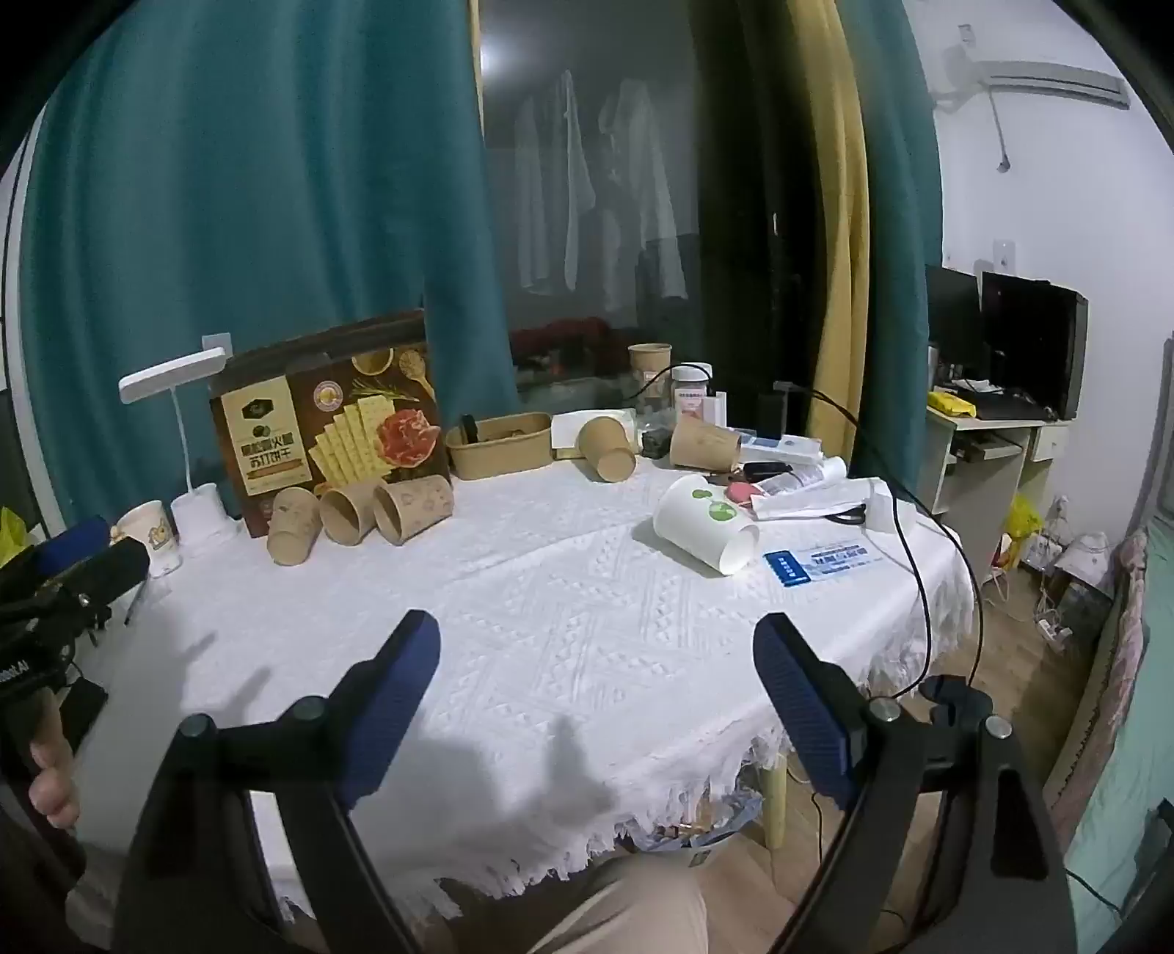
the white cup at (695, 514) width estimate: 60 mm
